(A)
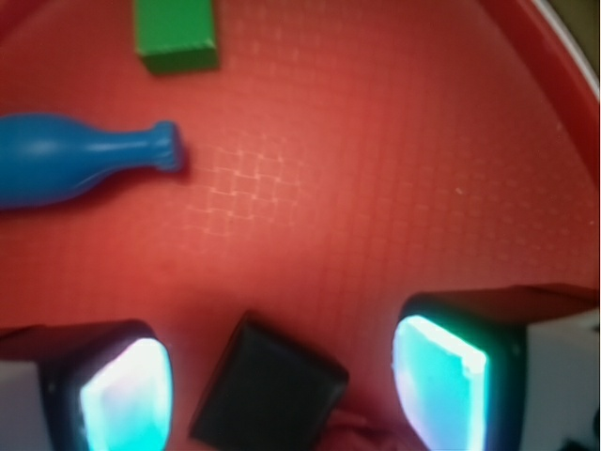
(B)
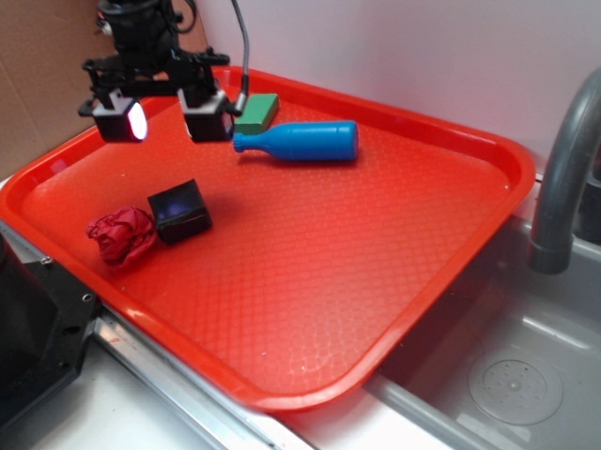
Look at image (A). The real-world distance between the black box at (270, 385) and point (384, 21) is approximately 17.9 centimetres.
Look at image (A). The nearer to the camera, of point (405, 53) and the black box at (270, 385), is the black box at (270, 385).
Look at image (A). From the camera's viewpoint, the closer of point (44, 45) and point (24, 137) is point (24, 137).
